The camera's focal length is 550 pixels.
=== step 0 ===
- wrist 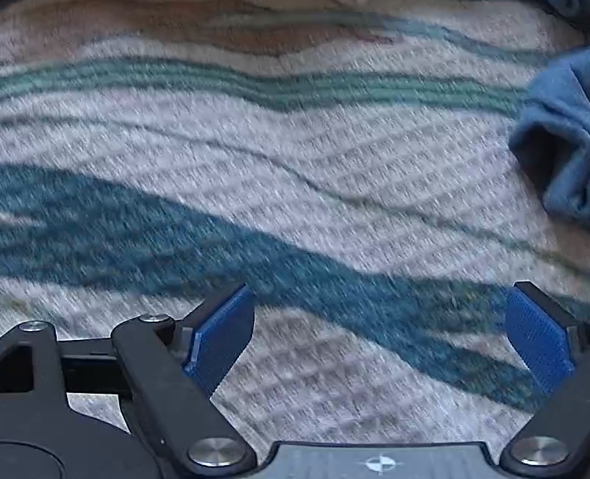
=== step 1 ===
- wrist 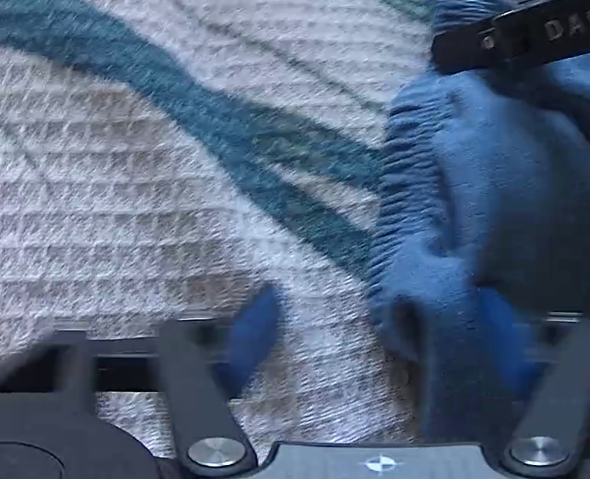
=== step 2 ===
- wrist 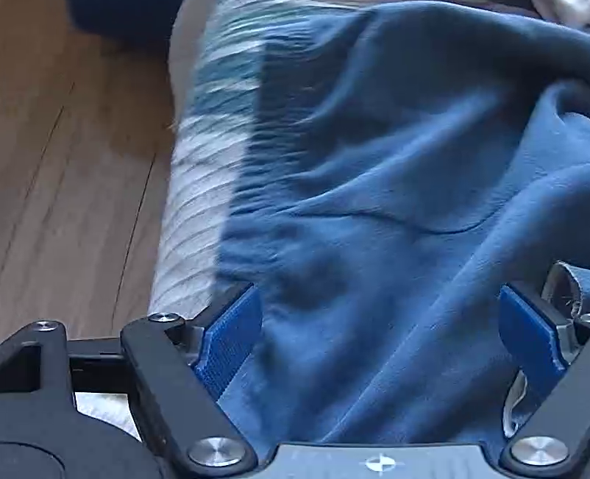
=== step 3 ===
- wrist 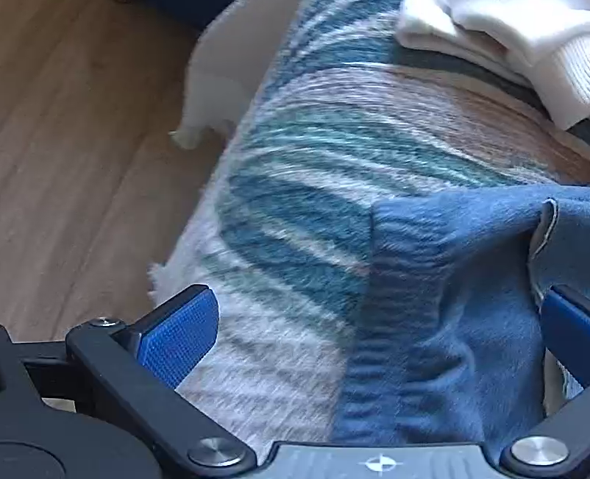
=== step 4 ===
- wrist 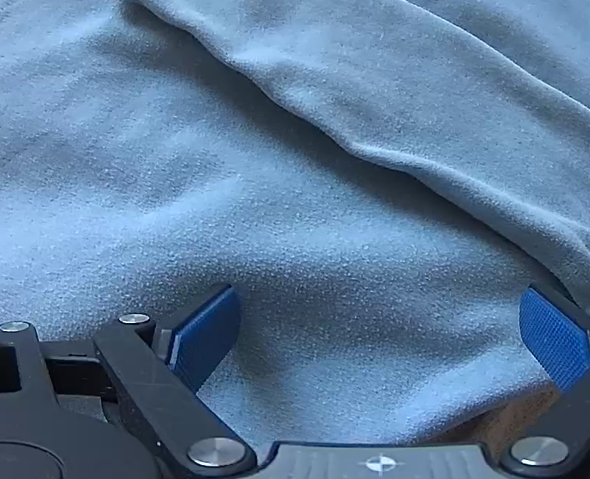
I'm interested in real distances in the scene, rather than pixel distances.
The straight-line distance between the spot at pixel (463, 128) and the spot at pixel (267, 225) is 92 millimeters.
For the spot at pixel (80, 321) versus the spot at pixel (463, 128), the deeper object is the spot at pixel (463, 128).
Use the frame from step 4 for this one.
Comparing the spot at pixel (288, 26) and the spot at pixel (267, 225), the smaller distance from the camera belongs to the spot at pixel (267, 225).
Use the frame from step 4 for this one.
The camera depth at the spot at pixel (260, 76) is 197 millimeters.
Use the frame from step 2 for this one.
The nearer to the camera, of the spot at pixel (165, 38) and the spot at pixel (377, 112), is the spot at pixel (377, 112).
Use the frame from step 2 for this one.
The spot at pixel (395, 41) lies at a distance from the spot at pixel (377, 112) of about 37 millimeters.
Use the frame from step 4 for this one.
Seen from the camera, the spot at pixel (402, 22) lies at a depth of 225 millimeters.
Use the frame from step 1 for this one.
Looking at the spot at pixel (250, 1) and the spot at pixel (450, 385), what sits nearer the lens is the spot at pixel (450, 385).
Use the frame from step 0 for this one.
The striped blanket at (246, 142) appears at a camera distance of 208 millimeters.
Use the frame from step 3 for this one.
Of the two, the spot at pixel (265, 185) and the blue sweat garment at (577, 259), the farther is the spot at pixel (265, 185).
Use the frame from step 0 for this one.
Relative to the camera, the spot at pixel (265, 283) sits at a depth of 188 millimeters.
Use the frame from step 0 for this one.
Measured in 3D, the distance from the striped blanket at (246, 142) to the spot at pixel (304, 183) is 27 millimeters.
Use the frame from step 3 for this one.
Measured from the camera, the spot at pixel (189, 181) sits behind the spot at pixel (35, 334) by 94 millimeters.
